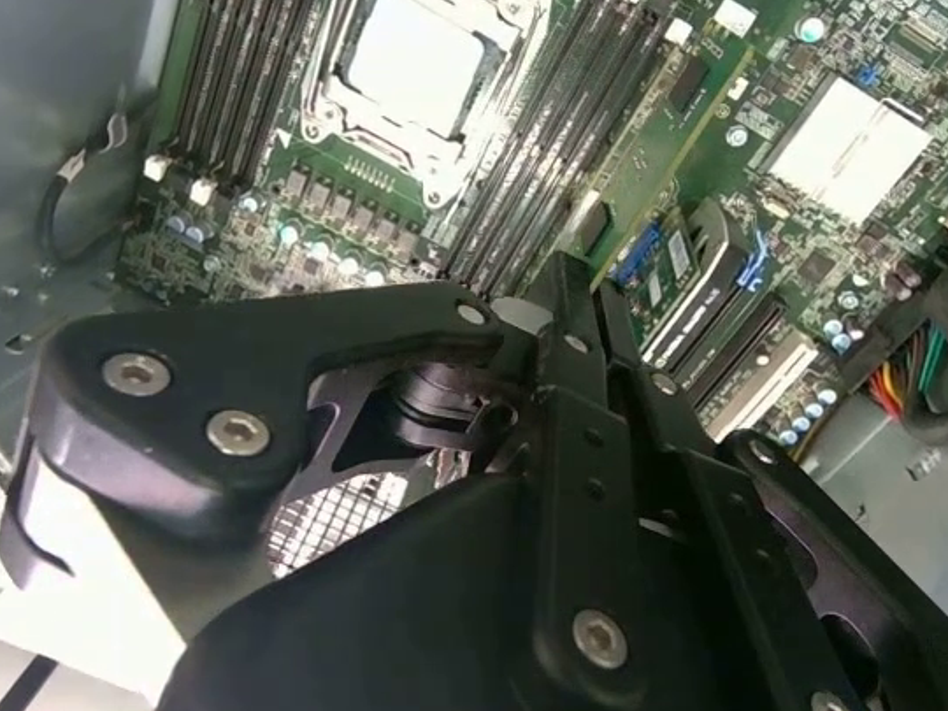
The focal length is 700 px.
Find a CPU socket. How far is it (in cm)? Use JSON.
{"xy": [432, 41], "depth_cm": 25.5}
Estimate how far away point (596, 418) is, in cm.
9.9
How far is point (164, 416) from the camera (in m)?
0.07
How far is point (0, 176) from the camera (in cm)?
22.1
